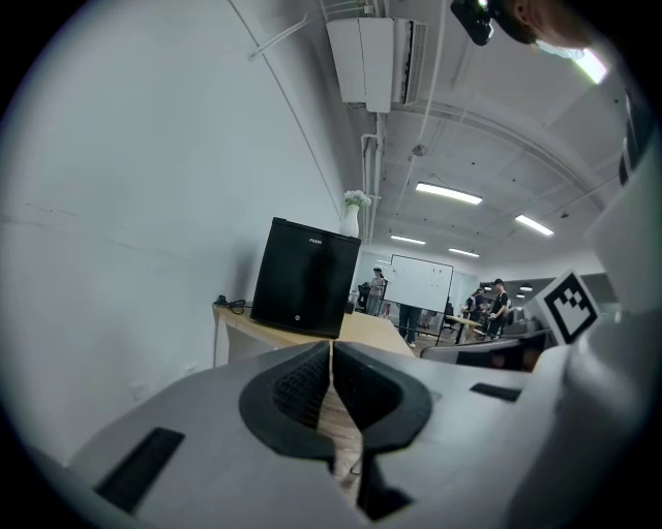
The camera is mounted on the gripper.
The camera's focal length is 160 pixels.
(1) Tell me how far into the scene point column 282, row 278 sits, measured from the camera.
Solution: Approx. 0.66 m
(2) Does the camera see the fridge at column 305, row 291 at a greater distance than point column 300, row 199?
Solution: No
(3) How far does point column 348, row 323 lie from the point of view of this shot?
Solution: Approx. 1.06 m
(4) What's the camera depth reading for point column 329, row 178?
Solution: Approx. 1.95 m
(5) How far off is the fridge at column 305, row 291 from point column 282, row 278?
Solution: Approx. 0.11 m
